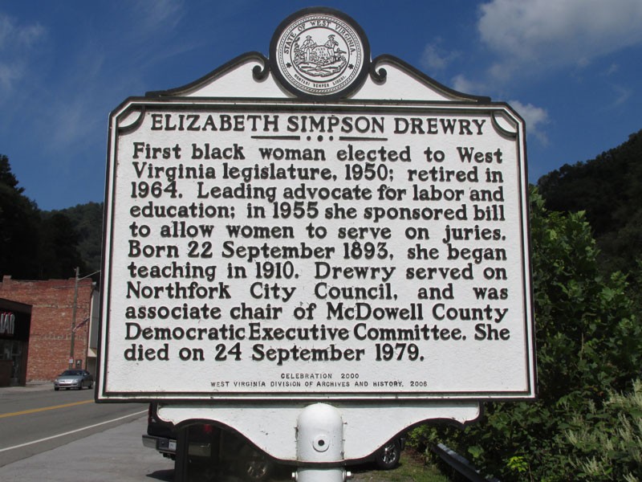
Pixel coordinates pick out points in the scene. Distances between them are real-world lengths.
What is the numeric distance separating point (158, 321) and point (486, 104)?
8.43ft

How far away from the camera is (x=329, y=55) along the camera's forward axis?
4062mm

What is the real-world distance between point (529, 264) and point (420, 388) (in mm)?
1049

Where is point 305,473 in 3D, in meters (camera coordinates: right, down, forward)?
(-0.09, 1.40, 3.63)

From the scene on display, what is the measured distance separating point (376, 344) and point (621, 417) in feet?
7.02

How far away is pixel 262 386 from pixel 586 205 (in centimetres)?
5737

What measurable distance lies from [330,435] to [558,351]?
263 cm

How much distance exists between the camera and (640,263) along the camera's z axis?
750 centimetres

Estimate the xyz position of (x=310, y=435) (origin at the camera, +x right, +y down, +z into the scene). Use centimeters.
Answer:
(-6, 116, 362)

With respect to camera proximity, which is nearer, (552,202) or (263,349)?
(263,349)

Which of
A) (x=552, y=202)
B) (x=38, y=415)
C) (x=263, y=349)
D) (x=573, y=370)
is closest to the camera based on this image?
(x=263, y=349)

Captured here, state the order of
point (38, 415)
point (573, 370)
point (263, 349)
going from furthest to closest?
1. point (38, 415)
2. point (573, 370)
3. point (263, 349)

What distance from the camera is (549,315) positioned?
5.77 m

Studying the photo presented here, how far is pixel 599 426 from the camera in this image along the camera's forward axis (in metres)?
4.69

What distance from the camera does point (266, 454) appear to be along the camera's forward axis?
3682mm

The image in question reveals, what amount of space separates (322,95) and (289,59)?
35 centimetres

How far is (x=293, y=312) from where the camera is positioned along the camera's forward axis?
3.68m

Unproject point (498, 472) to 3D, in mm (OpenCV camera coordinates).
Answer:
(1701, 2216, 5770)

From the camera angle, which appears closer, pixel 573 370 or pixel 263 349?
pixel 263 349

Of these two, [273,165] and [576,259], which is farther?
[576,259]

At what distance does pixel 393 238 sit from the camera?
3797 mm

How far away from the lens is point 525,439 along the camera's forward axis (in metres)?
5.47

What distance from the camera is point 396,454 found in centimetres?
968
